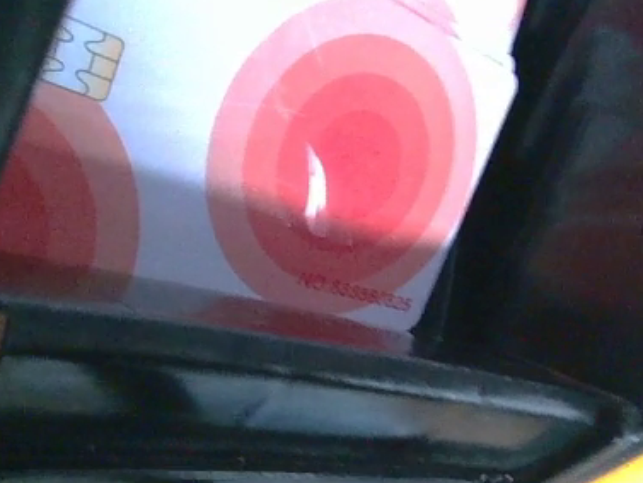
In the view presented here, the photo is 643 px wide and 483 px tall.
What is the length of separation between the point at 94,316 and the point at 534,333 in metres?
0.093

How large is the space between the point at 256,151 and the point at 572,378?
70 mm

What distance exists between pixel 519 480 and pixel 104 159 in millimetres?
85

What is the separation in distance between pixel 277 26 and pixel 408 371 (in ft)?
0.176

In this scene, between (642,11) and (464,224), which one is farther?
(464,224)

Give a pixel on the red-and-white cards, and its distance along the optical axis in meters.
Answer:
(318, 120), 0.109 meters

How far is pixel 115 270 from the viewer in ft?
0.325

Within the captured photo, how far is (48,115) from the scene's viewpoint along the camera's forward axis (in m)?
0.088

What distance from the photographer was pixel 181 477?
3.22 inches

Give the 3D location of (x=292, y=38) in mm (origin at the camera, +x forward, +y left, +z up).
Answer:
(103, 4, 30)

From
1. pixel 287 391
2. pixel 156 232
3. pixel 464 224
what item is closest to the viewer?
pixel 287 391

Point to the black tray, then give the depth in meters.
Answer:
[318,410], 0.084 meters

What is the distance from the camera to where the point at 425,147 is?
0.122m

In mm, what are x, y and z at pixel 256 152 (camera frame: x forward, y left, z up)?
(105, 10, 14)

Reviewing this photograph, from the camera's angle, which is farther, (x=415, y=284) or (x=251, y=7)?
(x=415, y=284)

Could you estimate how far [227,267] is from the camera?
109 millimetres

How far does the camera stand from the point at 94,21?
87 millimetres

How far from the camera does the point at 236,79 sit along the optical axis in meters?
0.100

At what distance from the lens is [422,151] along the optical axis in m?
0.121
